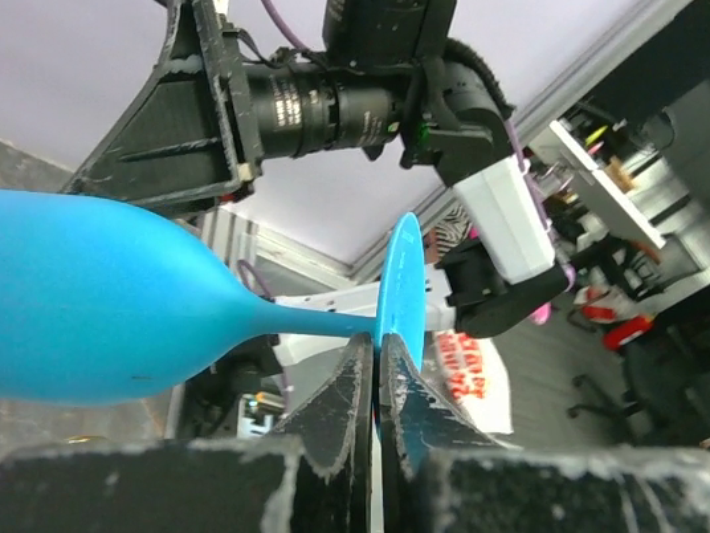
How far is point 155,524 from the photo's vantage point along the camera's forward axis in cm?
3.2

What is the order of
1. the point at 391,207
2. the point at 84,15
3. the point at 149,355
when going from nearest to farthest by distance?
the point at 149,355 < the point at 84,15 < the point at 391,207

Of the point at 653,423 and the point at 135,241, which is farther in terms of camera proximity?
the point at 653,423

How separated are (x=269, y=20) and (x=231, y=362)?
1.315ft

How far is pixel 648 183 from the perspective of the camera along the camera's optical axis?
13.688 ft

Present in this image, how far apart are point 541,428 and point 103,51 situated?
8.577 ft

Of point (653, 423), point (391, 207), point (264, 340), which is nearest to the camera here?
point (264, 340)

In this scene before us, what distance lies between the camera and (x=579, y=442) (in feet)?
9.174

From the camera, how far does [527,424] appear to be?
258.8 cm

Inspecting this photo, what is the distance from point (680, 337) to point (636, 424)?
3.023ft

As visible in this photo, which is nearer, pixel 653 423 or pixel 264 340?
pixel 264 340

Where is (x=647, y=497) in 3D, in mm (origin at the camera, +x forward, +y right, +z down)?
(31, 18, 14)

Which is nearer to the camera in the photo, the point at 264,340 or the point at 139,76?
the point at 264,340

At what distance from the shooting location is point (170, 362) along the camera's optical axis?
0.530 feet

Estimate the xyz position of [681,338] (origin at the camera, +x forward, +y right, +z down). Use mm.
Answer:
(3624, 2392, 529)

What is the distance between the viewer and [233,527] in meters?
0.037

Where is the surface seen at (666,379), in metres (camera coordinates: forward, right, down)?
(2.942, 1.852, 0.673)

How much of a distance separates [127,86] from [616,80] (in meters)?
0.738

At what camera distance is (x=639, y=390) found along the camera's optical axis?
8.651 ft

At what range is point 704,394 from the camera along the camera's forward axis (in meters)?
2.458

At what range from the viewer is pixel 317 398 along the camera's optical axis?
9.6 centimetres

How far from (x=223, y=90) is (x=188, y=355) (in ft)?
0.482

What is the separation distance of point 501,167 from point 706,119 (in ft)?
14.668
